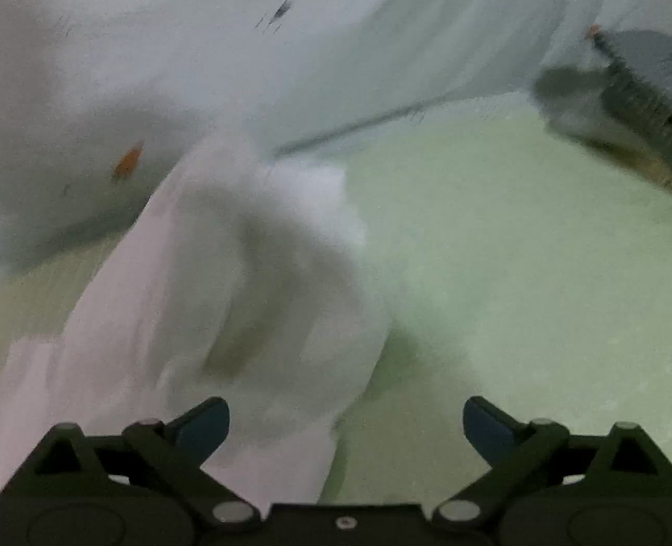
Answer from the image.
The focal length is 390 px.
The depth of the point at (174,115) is 462 millimeters.
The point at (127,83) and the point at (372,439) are 502 millimeters apart.
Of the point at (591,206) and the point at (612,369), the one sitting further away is the point at (591,206).
